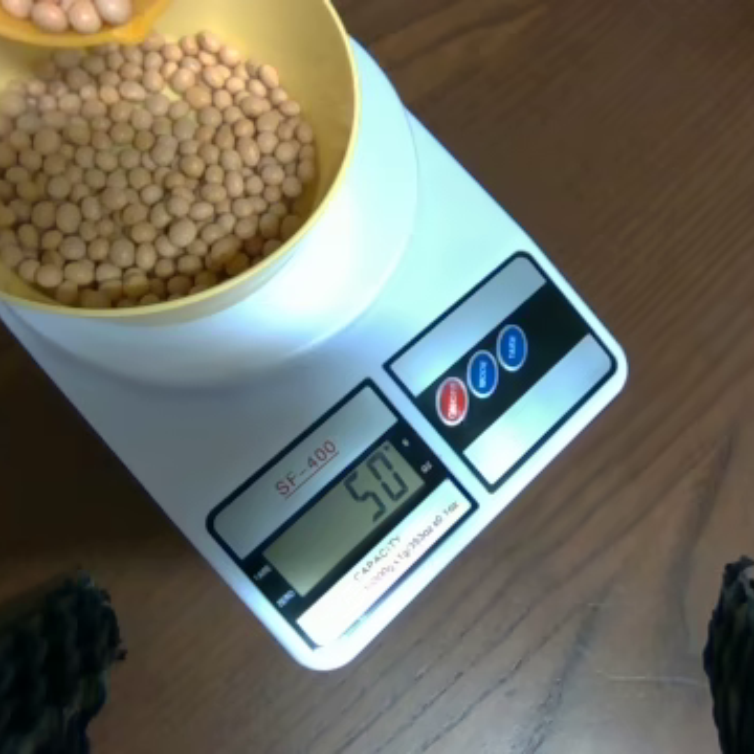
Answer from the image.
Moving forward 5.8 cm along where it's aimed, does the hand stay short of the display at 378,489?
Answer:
yes
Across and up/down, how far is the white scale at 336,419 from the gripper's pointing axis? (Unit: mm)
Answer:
left by 26 mm; down by 35 mm
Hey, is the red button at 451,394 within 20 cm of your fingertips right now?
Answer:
yes
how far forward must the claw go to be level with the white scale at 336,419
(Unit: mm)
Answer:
119 mm
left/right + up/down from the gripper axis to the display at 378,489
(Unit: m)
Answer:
left by 0.013 m; down by 0.055 m
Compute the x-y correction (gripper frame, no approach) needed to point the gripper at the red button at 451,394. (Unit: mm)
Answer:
right by 11 mm; down by 33 mm
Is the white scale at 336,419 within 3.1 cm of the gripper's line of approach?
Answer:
no
